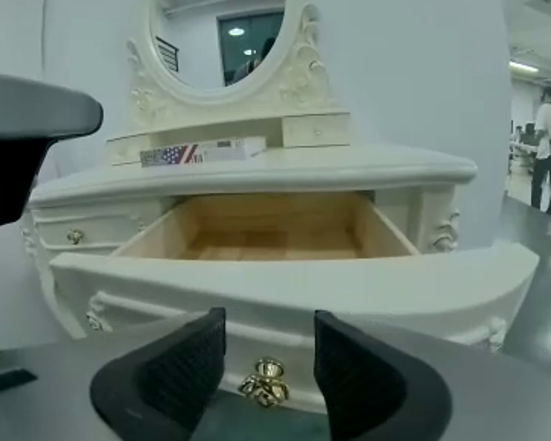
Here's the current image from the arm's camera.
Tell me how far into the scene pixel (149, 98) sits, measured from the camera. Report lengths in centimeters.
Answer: 62.0 centimeters, roughly.
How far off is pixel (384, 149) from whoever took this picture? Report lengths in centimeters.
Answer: I'd estimate 44.0 centimeters.
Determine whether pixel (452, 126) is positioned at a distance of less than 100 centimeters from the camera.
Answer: Yes
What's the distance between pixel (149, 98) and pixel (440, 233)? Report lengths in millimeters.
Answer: Roughly 838 millimeters in a straight line.
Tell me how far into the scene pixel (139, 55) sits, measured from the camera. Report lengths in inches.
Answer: The camera is 22.2 inches from pixel (139, 55).
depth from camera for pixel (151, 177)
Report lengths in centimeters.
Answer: The camera is 31.3 centimeters from pixel (151, 177).
